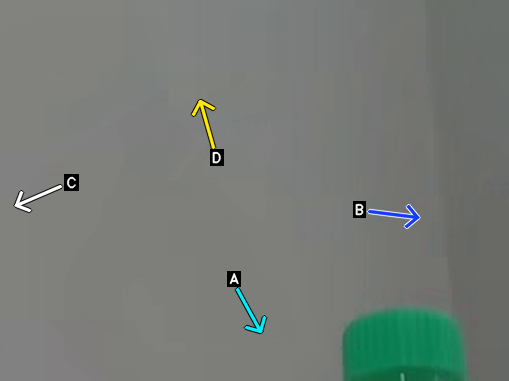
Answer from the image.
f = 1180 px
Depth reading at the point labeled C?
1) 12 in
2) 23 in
2
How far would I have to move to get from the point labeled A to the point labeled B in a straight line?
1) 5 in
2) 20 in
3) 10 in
3
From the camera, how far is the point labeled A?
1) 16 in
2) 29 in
2
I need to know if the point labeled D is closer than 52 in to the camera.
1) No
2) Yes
2
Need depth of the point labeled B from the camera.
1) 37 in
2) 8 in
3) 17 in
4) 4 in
1
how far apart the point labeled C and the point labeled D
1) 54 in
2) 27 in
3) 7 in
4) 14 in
3
